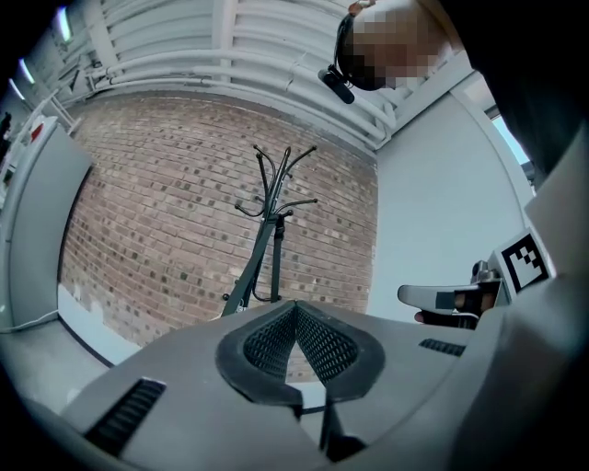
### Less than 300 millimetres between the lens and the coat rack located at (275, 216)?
No

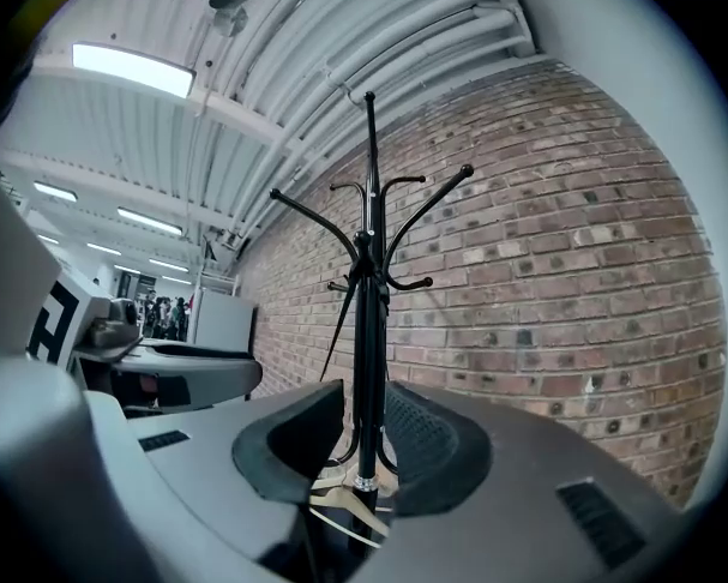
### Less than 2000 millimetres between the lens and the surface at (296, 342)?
Yes

